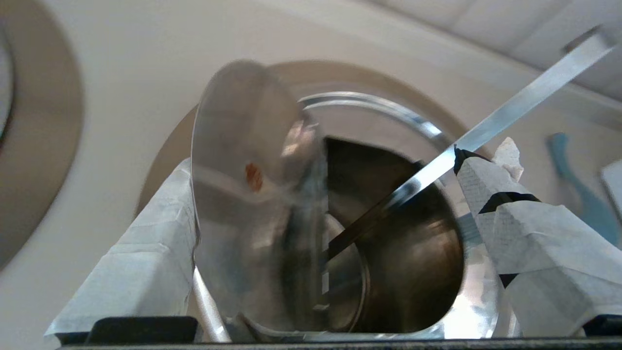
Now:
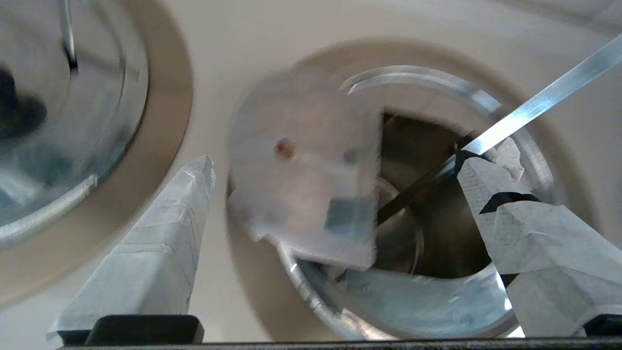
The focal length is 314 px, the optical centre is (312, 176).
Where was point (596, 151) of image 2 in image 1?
[526, 180]
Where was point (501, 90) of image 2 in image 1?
[443, 120]
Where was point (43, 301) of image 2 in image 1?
out of view
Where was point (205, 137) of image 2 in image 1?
[99, 175]
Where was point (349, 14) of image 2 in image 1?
[285, 33]
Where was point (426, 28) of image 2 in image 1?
[367, 54]
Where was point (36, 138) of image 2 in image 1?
out of view
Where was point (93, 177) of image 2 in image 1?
out of view
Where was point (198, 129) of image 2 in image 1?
[89, 165]
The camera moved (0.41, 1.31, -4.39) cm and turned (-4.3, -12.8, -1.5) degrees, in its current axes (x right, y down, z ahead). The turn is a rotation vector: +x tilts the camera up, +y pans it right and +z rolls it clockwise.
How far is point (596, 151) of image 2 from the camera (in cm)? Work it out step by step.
Match in image 1: (526, 180)
Lens distortion: small
Without the rotation = (526, 180) rotated by (4.3, 12.8, 1.5) degrees = (650, 163)
Parallax in x = 650 - 596 = 54 px
Pixels from centre = 650 - 312 = 338 px
Depth = (focal length · move right - pixels from centre · move ahead) / parallax = (314 · 0.41 - 338 · (-4.39)) / 54 = (128.74 - (-1483.82)) / 54 = 1612.56 / 54 = 29.9 cm
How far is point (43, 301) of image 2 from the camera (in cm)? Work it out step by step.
Match in image 1: out of view, so can't triangulate
Estimated depth ≈ 18.5 cm
